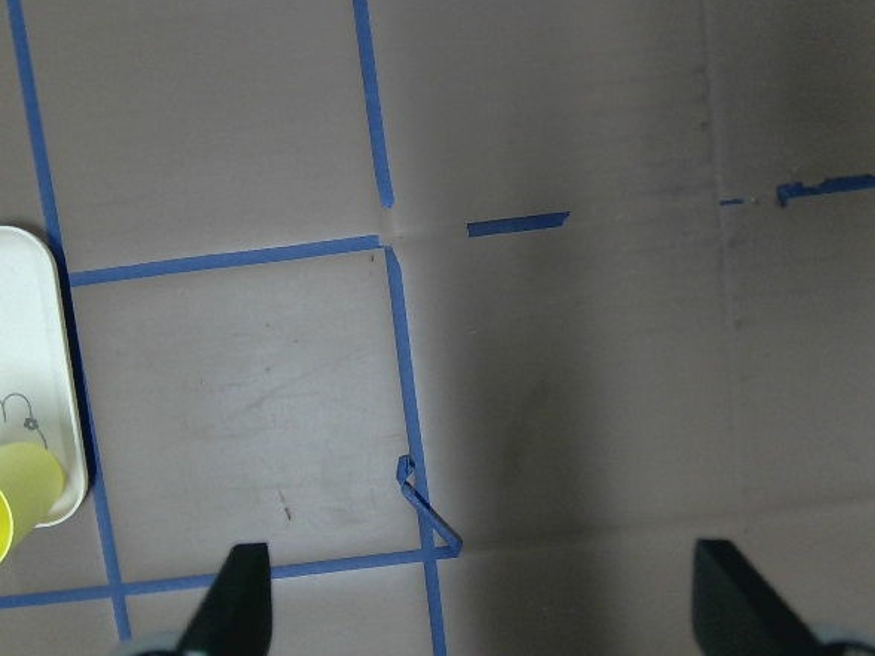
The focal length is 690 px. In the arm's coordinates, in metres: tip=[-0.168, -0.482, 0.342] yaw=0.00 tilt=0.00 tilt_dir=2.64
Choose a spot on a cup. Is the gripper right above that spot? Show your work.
Cup: at (6, 485)
Spot straight below the gripper: (451, 331)
Offset right in the picture ≈ -0.286 m
Offset up in the picture ≈ -0.087 m
Picture right, in the arm's axes = (cos(yaw), sin(yaw)) = (cos(0.00), sin(0.00)) = (1.000, 0.000)
Picture up, in the arm's axes = (-sin(yaw), cos(yaw)) = (0.000, 1.000)
Move = offset right * picture right + offset up * picture up = -0.286 * (1.000, 0.000) + (-0.087) * (0.000, 1.000) = (-0.286, -0.087) m
Target = tip + move = (-0.168, -0.482) + (-0.286, -0.087) = (-0.454, -0.569) m
Length of the move = sqrt((-0.286)^2 + (-0.087)^2) = 0.299 m
Lined up (within 0.02 m)? 0.299 >= 0.02, so no
